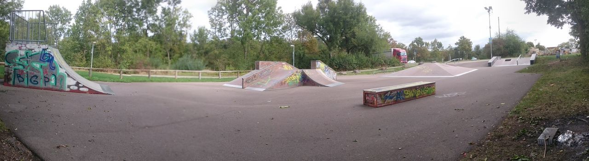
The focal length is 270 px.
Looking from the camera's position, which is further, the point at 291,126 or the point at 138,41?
the point at 291,126

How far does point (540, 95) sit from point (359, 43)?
80.7 feet

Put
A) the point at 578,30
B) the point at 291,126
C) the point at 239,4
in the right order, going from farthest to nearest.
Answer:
the point at 578,30 → the point at 291,126 → the point at 239,4

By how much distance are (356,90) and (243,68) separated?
9.51m

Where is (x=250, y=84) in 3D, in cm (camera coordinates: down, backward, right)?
(15, -1051, -168)

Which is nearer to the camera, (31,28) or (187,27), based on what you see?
(187,27)

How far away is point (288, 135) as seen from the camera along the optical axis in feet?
16.3

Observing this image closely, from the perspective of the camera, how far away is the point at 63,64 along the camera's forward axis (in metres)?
3.13

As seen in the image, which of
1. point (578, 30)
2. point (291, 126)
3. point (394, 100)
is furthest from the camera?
point (578, 30)

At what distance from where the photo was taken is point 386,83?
613 inches

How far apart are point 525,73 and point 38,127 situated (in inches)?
954

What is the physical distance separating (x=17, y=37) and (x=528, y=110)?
31.2 ft

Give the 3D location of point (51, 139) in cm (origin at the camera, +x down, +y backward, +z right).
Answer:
(73, -337, -299)

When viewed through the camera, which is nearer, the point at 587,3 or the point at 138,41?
the point at 138,41

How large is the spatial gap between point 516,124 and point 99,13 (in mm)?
7160

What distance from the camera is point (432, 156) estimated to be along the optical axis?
438 cm

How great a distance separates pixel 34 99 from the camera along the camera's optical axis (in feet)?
13.0

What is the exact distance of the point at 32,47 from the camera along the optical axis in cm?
434

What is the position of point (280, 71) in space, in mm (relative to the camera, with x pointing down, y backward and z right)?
(-404, -13008, -644)

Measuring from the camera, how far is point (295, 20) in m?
8.99

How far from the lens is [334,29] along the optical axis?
93.9 ft

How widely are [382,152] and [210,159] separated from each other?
281 centimetres

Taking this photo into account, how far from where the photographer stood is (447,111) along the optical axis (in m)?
7.46
